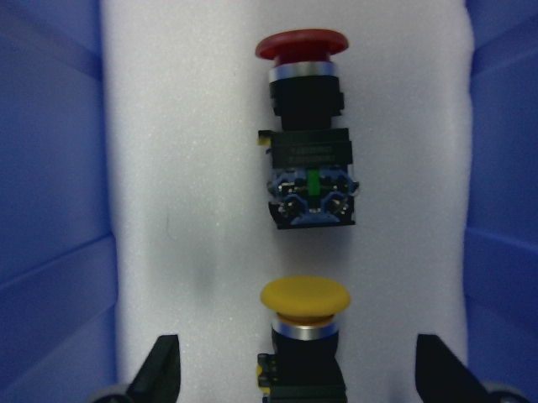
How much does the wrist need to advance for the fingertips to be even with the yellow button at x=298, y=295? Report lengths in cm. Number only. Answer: 1.2
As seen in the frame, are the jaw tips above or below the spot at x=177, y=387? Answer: above
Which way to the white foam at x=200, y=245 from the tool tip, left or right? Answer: left
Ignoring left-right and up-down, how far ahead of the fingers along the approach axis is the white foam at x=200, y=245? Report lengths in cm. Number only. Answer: 3.2
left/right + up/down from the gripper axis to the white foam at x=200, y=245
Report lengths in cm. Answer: 4.7 to the left; 3.3 up
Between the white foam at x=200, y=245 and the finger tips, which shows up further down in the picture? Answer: the finger tips
